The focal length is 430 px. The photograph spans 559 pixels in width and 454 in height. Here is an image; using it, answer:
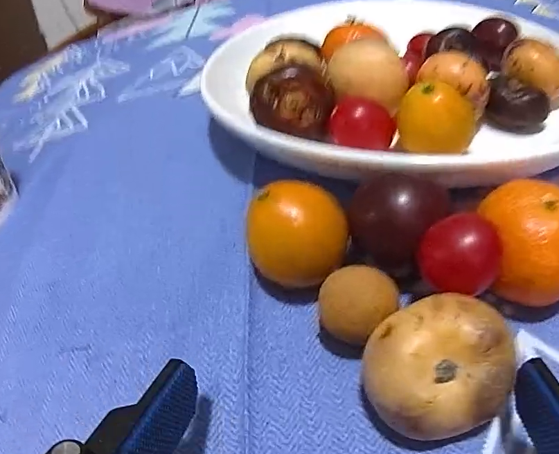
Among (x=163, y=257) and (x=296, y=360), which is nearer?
(x=296, y=360)

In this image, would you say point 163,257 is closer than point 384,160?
No

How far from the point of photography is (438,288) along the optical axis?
12.4cm

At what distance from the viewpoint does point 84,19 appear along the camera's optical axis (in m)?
1.191

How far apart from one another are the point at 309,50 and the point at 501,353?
0.193 metres

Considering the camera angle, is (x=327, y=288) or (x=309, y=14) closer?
(x=327, y=288)

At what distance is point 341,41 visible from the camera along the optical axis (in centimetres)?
24.4

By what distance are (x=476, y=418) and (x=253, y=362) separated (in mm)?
78

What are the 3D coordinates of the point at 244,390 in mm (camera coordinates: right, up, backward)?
(-13, -55, -138)

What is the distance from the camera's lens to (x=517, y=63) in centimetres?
21.0

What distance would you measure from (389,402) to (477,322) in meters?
0.033

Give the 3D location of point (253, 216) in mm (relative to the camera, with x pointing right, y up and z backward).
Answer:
(-9, 4, -152)

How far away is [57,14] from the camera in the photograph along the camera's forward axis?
1152 mm

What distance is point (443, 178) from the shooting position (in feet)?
0.513

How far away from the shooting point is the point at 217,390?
139mm

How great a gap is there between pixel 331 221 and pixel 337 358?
0.156ft

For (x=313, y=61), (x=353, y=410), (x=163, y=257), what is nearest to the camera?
(x=353, y=410)

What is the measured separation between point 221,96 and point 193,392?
168 mm

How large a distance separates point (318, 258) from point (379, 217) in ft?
0.083

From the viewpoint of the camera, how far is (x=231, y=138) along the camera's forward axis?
0.833 ft

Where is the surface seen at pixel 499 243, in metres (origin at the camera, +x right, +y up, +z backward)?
(0.067, -0.005, -0.119)

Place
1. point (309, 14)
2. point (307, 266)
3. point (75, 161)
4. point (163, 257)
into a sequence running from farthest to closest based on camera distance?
point (309, 14)
point (75, 161)
point (163, 257)
point (307, 266)

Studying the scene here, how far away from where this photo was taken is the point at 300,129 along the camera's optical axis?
201 mm
